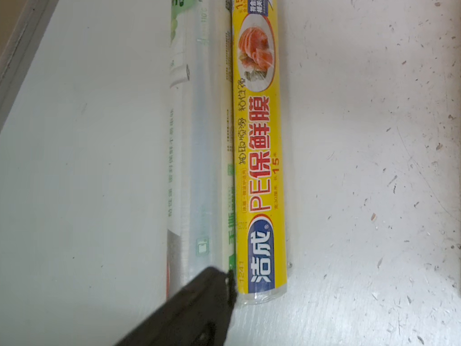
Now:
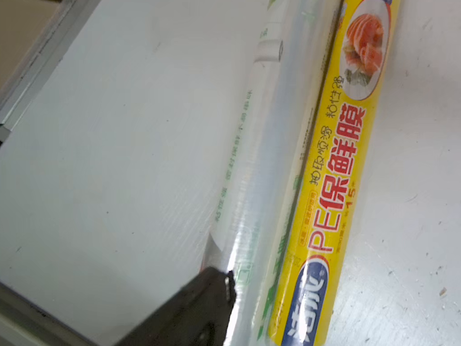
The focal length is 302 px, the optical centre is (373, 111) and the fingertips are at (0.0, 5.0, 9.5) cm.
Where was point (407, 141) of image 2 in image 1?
[315, 114]
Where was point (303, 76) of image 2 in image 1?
[212, 86]
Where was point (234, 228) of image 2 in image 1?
[185, 215]
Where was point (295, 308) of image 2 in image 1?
[251, 259]
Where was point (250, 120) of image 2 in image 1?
[177, 130]
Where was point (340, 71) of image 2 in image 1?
[241, 74]
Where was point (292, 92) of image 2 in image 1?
[206, 100]
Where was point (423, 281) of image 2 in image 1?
[356, 214]
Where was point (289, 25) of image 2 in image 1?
[189, 52]
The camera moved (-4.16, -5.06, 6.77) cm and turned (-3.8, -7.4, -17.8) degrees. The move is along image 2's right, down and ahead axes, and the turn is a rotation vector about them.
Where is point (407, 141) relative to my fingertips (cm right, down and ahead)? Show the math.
Match in image 1: (315, 114)
Lens distortion: small
Corrected for the turn = (315, 114) rotated by (3.8, 7.4, 17.8) degrees = (359, 83)
Disparity in y = 83 − 141 = -58 px
Pixels from centre = 83 − 111 = -28 px
Depth = (focal length × move down − pixels from centre × move ahead) / disparity = (302 × (-5.06) − (-28) × 6.77) / (-58) = (-1528.12 − (-189.56)) / (-58) = -1338.56 / (-58) = 23.1 cm
Right of the camera ≈ 2.6 cm
Down from the camera ≈ 2.1 cm
Offset = (right, down, depth) − fingertips = (2.6, 2.1, 23.1) − (0.0, 5.0, 9.5) = (2.6, -2.9, 13.6) cm
Would closing now pinch that exact spot? no
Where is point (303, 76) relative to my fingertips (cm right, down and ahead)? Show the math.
Match in image 1: (212, 86)
Lens distortion: small
Corrected for the turn = (212, 86) rotated by (3.8, 7.4, 17.8) degrees = (274, 28)
Disparity in y = 28 − 76 = -48 px
Pixels from centre = 28 − 111 = -83 px
Depth = (focal length × move down − pixels from centre × move ahead) / disparity = (302 × (-5.06) − (-83) × 6.77) / (-48) = (-1528.12 − (-561.91)) / (-48) = -966.21 / (-48) = 20.1 cm
Right of the camera = (x − centre x) × depth / focal length = (303 − 373) × 20.1 / 302 = -4.7 cm
Down from the camera = (y − centre y) × depth / focal length = (76 − 111) × 20.1 / 302 = -2.3 cm
Offset = (right, down, depth) − fingertips = (-4.7, -2.3, 20.1) − (0.0, 5.0, 9.5) = (-4.7, -7.3, 10.6) cm
Would closing now pinch that exact spot? no
